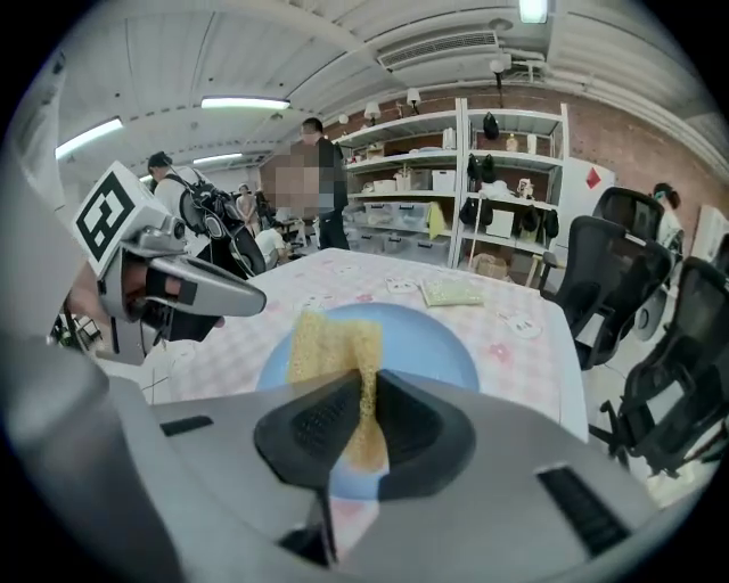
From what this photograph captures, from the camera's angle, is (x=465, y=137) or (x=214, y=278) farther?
(x=465, y=137)

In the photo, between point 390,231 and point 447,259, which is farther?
point 390,231

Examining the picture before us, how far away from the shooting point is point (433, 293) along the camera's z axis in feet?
1.11

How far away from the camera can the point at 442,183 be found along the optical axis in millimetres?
1562

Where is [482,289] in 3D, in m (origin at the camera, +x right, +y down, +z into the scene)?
(0.260, 0.012, 0.359)

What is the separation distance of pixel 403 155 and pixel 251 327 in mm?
2152

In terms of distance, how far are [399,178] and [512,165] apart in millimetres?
1364

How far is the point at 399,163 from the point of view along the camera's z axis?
1.97m

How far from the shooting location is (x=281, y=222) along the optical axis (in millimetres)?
3162

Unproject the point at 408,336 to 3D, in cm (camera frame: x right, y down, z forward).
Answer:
(5.4, 7.6, 24.1)

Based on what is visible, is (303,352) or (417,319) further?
(417,319)

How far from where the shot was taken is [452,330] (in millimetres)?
260

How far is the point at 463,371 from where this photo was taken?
0.561 feet

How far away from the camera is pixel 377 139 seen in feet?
6.72

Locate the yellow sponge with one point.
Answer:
(332, 341)

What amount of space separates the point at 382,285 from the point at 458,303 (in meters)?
0.18

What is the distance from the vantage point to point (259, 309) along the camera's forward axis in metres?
0.14

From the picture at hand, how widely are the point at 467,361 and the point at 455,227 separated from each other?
1.85 m
